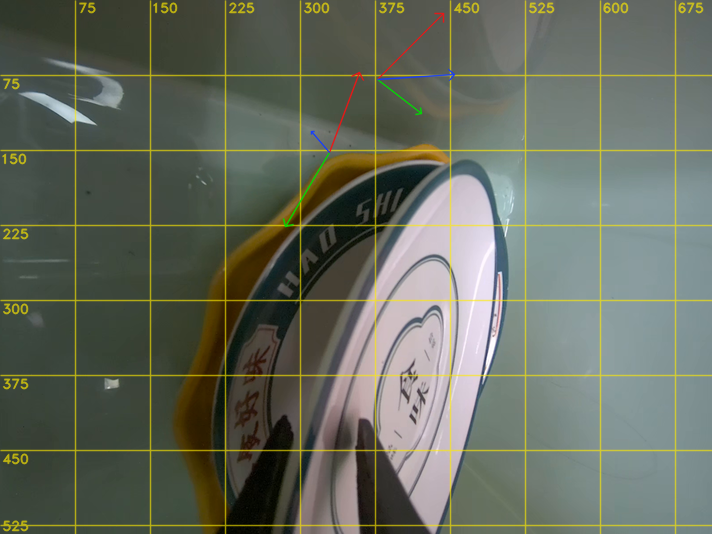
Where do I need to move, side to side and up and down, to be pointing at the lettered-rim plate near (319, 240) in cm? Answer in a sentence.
0.0 centimeters to the left and 4.8 centimeters up should do it.
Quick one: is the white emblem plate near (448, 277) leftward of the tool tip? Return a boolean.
False
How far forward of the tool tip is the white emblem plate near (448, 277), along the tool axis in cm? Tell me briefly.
6.1 centimeters.
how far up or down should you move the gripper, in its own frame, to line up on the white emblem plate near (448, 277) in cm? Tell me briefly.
1.8 centimeters up in the tool frame.
